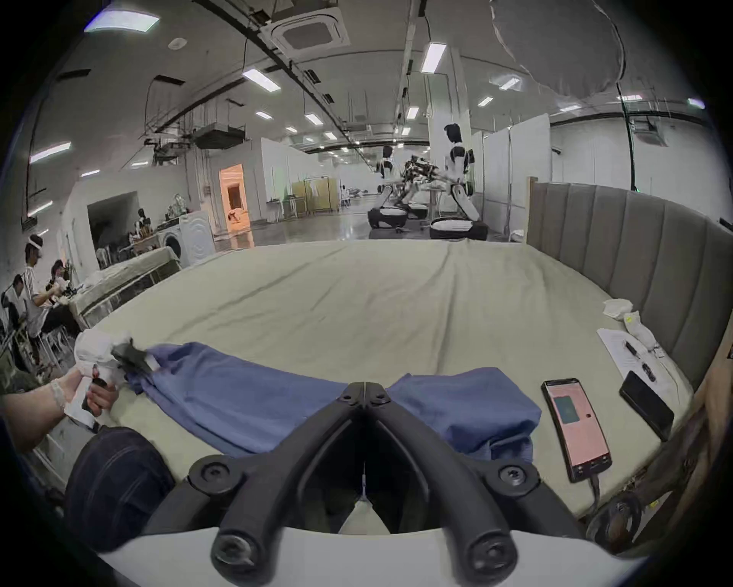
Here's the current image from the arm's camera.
1. Depth reading at the surface at (433, 160), in m? Round it.
I'd estimate 5.0 m.
2. the camera and the surface at (346, 252) more than 2 m apart?
Nope.
3. the camera and the surface at (500, 236) more than 5 m apart?
Nope.
4. Could you check which is nearer to the camera, the surface at (332, 229) or the surface at (486, 321)?
Going with the surface at (486, 321).
5. The surface at (393, 220) closer than the surface at (526, 381)?
Nope.
